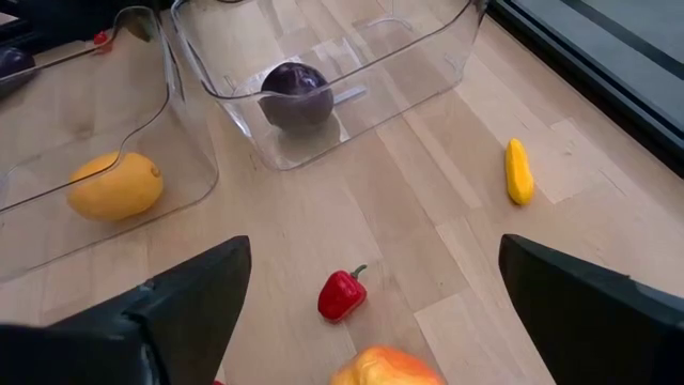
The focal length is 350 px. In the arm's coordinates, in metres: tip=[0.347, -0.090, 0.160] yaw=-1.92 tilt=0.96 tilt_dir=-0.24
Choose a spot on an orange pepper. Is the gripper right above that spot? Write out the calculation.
Orange pepper: pixel (383, 367)
Spot straight below the gripper: (390, 349)
Error right in the image ~ -0.004 m
Error up in the image ~ -0.019 m
Image right, in the arm's axes = (cos(yaw), sin(yaw)) = (cos(-1.92), sin(-1.92)) = (-0.342, -0.940)
Image up, in the arm's axes = (-sin(yaw), cos(yaw)) = (0.940, -0.342)
Move = error right * image right + error up * image up = -0.004 * (-0.342, -0.940) + (-0.019) * (0.940, -0.342) = (-0.016, 0.010) m
New position = tip + move = (0.347, -0.090) + (-0.016, 0.010) = (0.331, -0.080) m
Length of the move = sqrt((-0.016)**2 + 0.010**2) = 0.019 m
Lined up (within 0.02 m)? 0.019 < 0.02, so yes
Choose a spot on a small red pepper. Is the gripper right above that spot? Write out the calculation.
Small red pepper: pixel (343, 293)
Spot straight below the gripper: (390, 349)
Error right in the image ~ -0.029 m
Error up in the image ~ 0.033 m
Image right, in the arm's axes = (cos(yaw), sin(yaw)) = (cos(-1.92), sin(-1.92)) = (-0.342, -0.940)
Image up, in the arm's axes = (-sin(yaw), cos(yaw)) = (0.940, -0.342)
Move = error right * image right + error up * image up = -0.029 * (-0.342, -0.940) + 0.033 * (0.940, -0.342) = (0.041, 0.016) m
New position = tip + move = (0.347, -0.090) + (0.041, 0.016) = (0.388, -0.074) m
Length of the move = sqrt(0.041**2 + 0.016**2) = 0.044 m
Lined up (within 0.02 m)? 0.044 >= 0.02, so no
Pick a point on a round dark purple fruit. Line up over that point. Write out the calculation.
Round dark purple fruit: pixel (297, 111)
Spot straight below the gripper: (390, 349)
Error right in the image ~ -0.059 m
Error up in the image ~ 0.168 m
Image right, in the arm's axes = (cos(yaw), sin(yaw)) = (cos(-1.92), sin(-1.92)) = (-0.342, -0.940)
Image up, in the arm's axes = (-sin(yaw), cos(yaw)) = (0.940, -0.342)
Move = error right * image right + error up * image up = -0.059 * (-0.342, -0.940) + 0.168 * (0.940, -0.342) = (0.178, -0.002) m
New position = tip + move = (0.347, -0.090) + (0.178, -0.002) = (0.525, -0.092) m
Length of the move = sqrt(0.178**2 + (-0.002)**2) = 0.178 m
Lined up before the move (within 0.02 m)? 0.178 >= 0.02, so no
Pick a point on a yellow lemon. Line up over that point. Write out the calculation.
Yellow lemon: pixel (120, 193)
Spot straight below the gripper: (390, 349)
Error right in the image ~ -0.214 m
Error up in the image ~ 0.116 m
Image right, in the arm's axes = (cos(yaw), sin(yaw)) = (cos(-1.92), sin(-1.92)) = (-0.342, -0.940)
Image up, in the arm's axes = (-sin(yaw), cos(yaw)) = (0.940, -0.342)
Move = error right * image right + error up * image up = -0.214 * (-0.342, -0.940) + 0.116 * (0.940, -0.342) = (0.182, 0.161) m
New position = tip + move = (0.347, -0.090) + (0.182, 0.161) = (0.529, 0.071) m
Length of the move = sqrt(0.182**2 + 0.161**2) = 0.243 m
Lined up before the move (within 0.02 m)? 0.243 >= 0.02, so no
